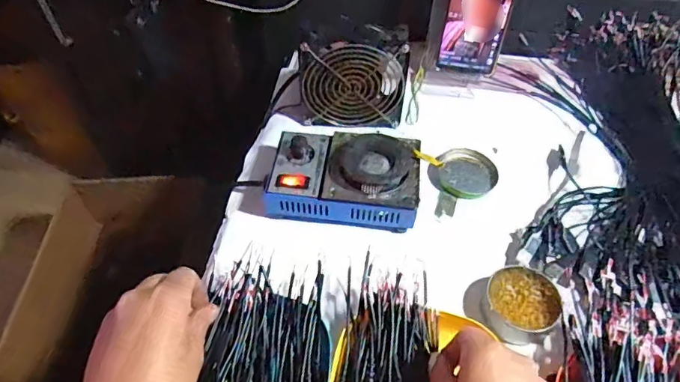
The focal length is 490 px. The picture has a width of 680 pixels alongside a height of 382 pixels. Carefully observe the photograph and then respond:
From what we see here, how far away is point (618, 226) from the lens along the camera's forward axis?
1.576 feet

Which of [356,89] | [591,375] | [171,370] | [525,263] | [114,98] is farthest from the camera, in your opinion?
[114,98]

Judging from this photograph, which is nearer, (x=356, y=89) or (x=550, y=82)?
(x=356, y=89)

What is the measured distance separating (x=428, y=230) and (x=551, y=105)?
263 millimetres

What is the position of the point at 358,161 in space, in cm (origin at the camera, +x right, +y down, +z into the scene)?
(1.9, -3.0, 49.4)

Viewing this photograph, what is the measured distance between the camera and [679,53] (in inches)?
24.05

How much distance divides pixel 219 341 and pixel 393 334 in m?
0.137

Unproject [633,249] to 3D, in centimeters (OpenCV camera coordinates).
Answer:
(27.4, 5.5, 45.8)

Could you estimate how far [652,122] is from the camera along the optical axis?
1.877ft

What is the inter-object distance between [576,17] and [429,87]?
0.706ft

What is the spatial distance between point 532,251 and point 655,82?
0.311m

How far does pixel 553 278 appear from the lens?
1.499 feet

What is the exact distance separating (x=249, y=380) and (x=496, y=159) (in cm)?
36.2

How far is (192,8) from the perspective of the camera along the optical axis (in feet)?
2.427

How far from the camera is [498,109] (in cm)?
62.4

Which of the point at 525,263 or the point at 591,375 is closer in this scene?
the point at 591,375

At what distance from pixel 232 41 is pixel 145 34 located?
0.428 feet

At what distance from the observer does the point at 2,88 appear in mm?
1150

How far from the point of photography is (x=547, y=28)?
0.659 metres

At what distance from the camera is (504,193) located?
20.83 inches

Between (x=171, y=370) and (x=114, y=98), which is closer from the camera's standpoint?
(x=171, y=370)

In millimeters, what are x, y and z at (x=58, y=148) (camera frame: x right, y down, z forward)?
(-786, -118, 1365)

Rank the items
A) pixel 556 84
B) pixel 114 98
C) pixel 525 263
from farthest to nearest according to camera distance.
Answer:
pixel 114 98
pixel 556 84
pixel 525 263
